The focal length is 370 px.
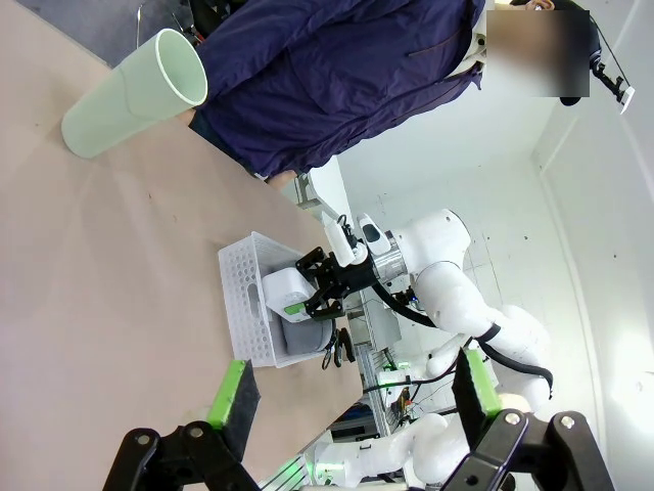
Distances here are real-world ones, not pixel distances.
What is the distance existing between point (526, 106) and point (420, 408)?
2691 millimetres

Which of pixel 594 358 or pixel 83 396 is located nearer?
pixel 83 396

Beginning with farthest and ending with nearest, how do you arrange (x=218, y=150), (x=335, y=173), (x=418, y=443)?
(x=335, y=173) → (x=418, y=443) → (x=218, y=150)

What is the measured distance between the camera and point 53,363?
0.259 m

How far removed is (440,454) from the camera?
82.5cm

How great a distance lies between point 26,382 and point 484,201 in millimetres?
3758

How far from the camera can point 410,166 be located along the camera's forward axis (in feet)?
10.782

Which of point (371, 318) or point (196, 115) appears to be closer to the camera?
point (196, 115)

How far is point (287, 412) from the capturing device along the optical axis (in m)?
0.658

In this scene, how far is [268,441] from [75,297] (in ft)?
1.320

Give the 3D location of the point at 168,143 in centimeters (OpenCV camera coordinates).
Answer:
(-24.7, -16.6, 52.2)

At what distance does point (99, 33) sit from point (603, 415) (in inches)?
187.14

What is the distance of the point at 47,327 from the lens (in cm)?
26.4

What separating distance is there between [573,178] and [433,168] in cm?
132.6

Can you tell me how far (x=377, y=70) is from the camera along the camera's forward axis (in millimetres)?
617

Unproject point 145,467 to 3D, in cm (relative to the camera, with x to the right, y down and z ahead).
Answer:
(-5.3, 6.3, 8.5)

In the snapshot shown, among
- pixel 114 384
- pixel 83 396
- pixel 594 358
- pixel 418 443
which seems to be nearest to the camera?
pixel 83 396

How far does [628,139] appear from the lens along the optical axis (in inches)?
68.39

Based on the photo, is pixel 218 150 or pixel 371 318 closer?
pixel 218 150

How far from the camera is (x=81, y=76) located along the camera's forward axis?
1.168 ft

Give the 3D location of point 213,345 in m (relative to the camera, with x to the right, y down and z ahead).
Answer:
(-0.166, 0.136, 0.510)

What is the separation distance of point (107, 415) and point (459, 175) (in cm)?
373.2

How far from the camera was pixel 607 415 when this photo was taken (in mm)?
2498
